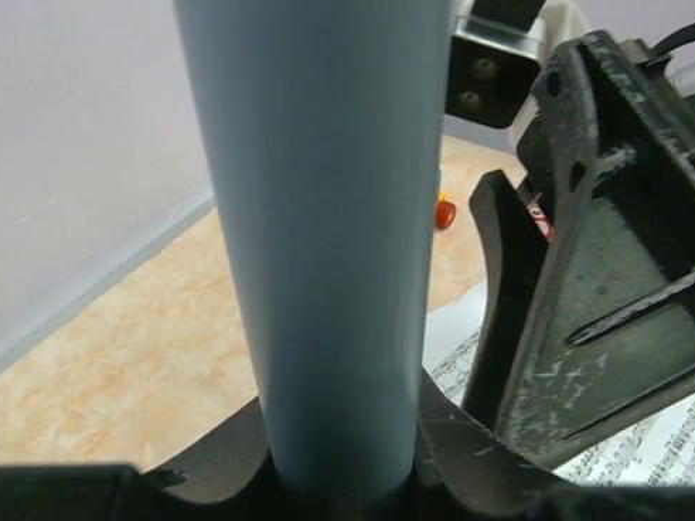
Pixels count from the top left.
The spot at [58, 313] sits 57 centimeters from the camera.
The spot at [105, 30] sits 54 centimeters from the camera.
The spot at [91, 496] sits 3 centimeters from the camera.
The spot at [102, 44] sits 54 centimeters from the camera.
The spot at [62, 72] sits 52 centimeters from the camera.
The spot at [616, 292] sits 16 centimeters from the camera.
